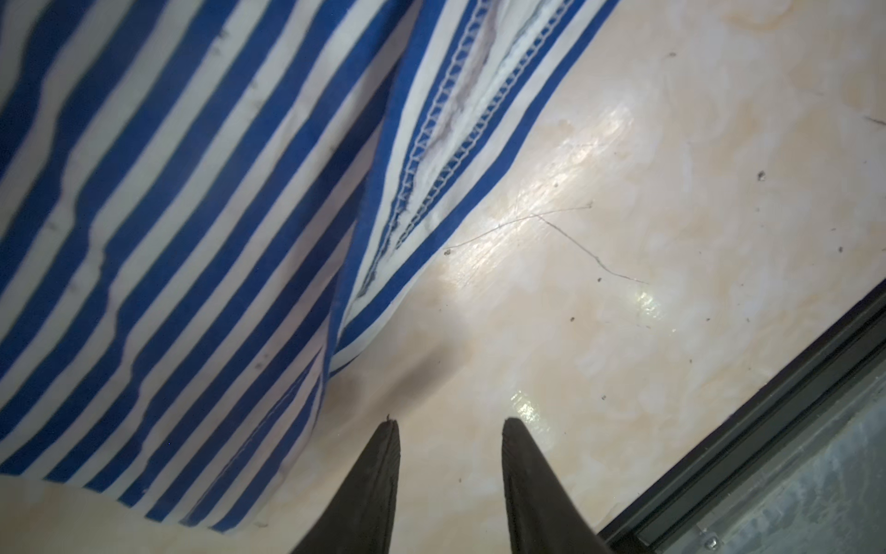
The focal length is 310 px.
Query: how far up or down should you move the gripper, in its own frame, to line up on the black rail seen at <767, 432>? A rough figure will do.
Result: Move the gripper 0.08 metres down.
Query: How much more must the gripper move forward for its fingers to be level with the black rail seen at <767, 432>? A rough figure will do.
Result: About 0.06 metres, forward only.
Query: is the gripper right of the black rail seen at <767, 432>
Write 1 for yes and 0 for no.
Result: 0
